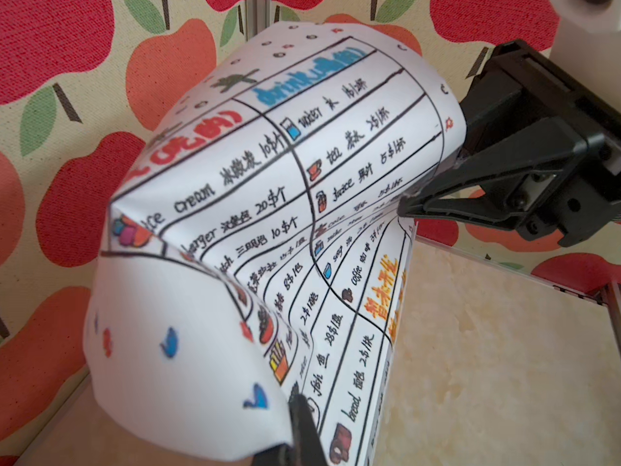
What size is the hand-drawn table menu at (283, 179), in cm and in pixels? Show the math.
Physical size ≈ 15.9 cm
Edge pixels: (207, 457), (326, 25)
Size in pixels = sqrt((326 - 207)^2 + (457 - 25)^2) = 448 px
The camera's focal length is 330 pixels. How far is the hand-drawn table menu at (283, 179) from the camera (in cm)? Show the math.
Depth = focal length * physical size / size in pixels = 330 * 15.9 / 448 = 11.7 cm
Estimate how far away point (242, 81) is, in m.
0.127
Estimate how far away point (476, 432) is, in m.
0.434
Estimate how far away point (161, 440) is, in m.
0.074
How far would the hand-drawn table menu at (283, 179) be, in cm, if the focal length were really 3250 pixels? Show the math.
Depth = focal length * physical size / size in pixels = 3250 * 15.9 / 448 = 115.3 cm
